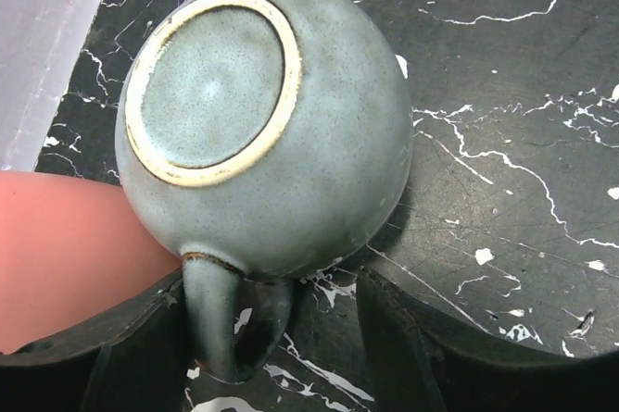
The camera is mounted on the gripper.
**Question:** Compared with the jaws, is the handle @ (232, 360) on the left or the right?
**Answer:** left

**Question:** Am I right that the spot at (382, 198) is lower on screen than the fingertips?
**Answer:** no

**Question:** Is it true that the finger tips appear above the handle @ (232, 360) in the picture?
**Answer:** yes

